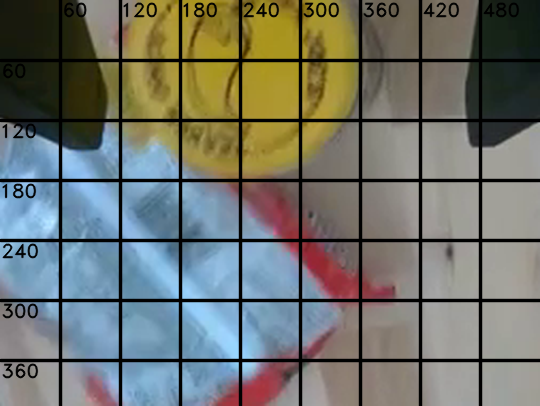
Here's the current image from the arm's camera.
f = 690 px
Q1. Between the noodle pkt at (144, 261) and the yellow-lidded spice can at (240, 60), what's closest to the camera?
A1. yellow-lidded spice can

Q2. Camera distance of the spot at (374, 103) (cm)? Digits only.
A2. 24.7

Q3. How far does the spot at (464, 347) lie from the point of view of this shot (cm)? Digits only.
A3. 25.7

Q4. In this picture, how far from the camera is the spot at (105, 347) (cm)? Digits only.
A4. 25.5

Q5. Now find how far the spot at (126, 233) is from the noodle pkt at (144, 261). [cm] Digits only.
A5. 1.1

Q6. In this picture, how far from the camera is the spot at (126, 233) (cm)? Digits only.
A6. 23.6

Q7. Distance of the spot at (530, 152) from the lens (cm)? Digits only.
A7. 23.9

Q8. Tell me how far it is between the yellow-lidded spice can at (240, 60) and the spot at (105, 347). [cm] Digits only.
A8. 14.8

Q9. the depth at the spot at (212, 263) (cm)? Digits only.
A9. 23.4

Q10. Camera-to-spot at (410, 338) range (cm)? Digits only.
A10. 26.1

